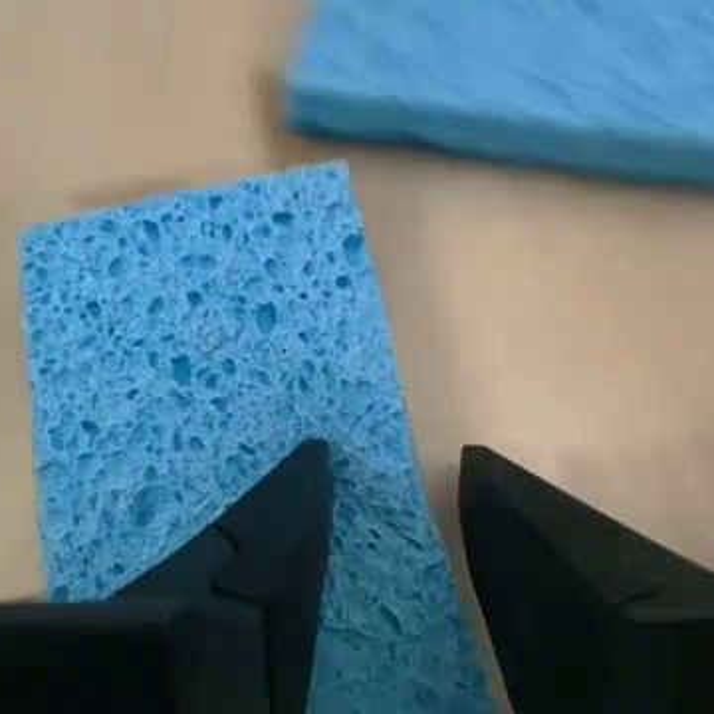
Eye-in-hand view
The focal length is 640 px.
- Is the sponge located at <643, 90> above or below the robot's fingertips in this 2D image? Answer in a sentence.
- In the 2D image, the sponge located at <643, 90> is above the robot's fingertips.
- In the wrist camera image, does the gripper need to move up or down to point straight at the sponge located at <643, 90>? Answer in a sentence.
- Move up in the image.
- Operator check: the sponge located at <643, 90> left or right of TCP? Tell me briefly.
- Easy: right.
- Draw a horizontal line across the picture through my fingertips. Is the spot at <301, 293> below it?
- No.
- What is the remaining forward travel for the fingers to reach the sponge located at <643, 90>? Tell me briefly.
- About 5.8 centimetres along the axis.
